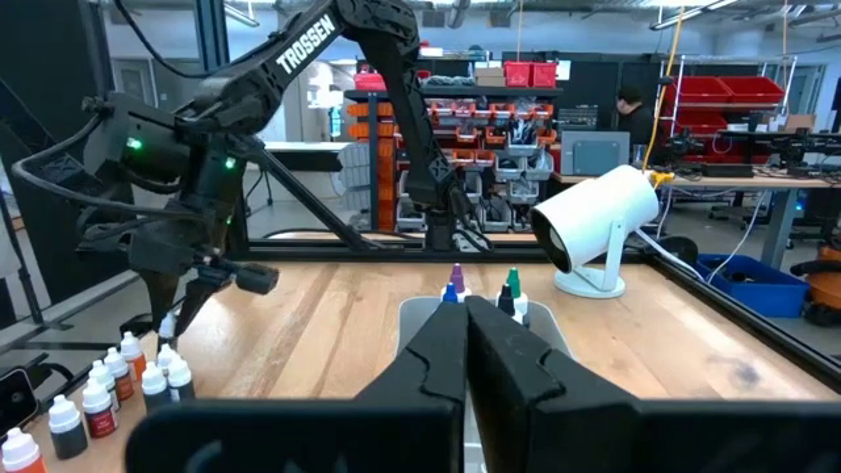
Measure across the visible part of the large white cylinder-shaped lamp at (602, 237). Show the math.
Real span ≈ 15.6 cm
Edge pixels: (551, 259), (656, 215)
Span in pixels = √((656 - 551)² + (259 - 215)²) = 114 px
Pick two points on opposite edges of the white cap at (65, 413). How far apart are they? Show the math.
Real span ≈ 2.5 cm
Edge pixels: (65, 397), (65, 431)
Span in pixels = 431 - 397 = 34 px
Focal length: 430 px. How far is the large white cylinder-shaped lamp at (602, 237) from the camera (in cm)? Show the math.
Distance = focal length · real span / span in pixels = 430 · 15.6 / 114 = 58.8 cm
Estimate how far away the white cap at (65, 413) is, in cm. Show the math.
Distance = focal length · real span / span in pixels = 430 · 2.5 / 34 = 31.6 cm
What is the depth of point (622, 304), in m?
0.593
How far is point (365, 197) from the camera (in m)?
2.692
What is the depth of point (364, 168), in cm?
265.0
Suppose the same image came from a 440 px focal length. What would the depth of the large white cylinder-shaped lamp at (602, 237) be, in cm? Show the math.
Distance = focal length · real span / span in pixels = 440 · 15.6 / 114 = 60.2 cm
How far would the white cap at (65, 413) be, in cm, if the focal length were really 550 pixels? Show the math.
Distance = focal length · real span / span in pixels = 550 · 2.5 / 34 = 40.4 cm
